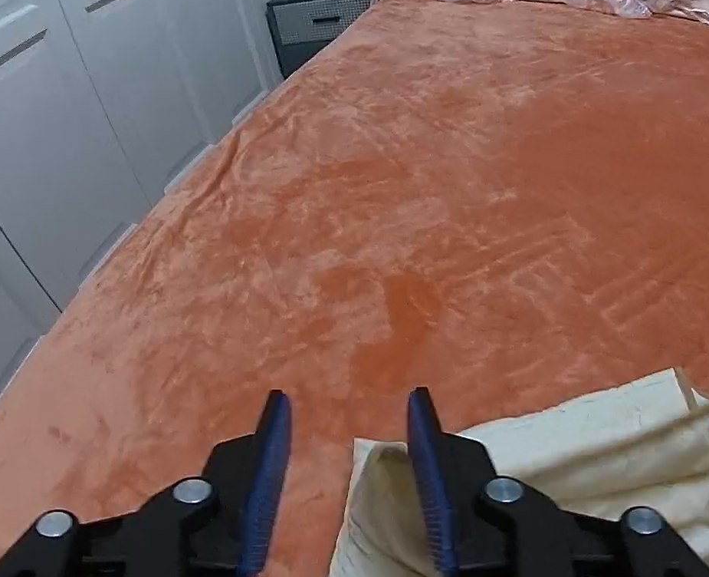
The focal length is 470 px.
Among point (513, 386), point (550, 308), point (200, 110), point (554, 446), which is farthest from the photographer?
point (200, 110)

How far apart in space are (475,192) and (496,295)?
132 mm

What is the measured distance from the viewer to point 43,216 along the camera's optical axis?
2.934ft

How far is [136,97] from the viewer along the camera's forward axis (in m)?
1.093

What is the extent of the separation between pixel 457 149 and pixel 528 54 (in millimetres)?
361

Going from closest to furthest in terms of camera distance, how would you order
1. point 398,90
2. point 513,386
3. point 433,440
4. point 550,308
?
point 433,440 < point 513,386 < point 550,308 < point 398,90

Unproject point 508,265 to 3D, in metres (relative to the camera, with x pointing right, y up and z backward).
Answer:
(0.121, 0.018, -0.359)

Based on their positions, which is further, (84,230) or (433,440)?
(84,230)

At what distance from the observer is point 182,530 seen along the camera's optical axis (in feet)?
0.224

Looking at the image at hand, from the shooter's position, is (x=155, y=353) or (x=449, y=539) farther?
(x=155, y=353)

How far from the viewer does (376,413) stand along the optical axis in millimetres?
287

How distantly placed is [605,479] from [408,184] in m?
0.333

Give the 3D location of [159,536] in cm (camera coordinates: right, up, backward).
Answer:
(-3.2, -4.1, -6.5)

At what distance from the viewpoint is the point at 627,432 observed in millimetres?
223

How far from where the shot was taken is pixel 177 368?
1.095ft

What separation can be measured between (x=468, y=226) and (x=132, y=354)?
301 mm

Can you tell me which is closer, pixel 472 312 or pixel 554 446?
pixel 554 446

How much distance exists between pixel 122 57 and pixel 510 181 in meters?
1.065

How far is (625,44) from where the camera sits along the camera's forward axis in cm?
70.1

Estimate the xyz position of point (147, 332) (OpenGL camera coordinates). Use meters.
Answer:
(-0.170, -0.037, -0.364)

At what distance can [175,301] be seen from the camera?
0.385 meters

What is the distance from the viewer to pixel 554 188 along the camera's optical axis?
1.381 ft

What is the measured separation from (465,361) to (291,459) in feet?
0.421
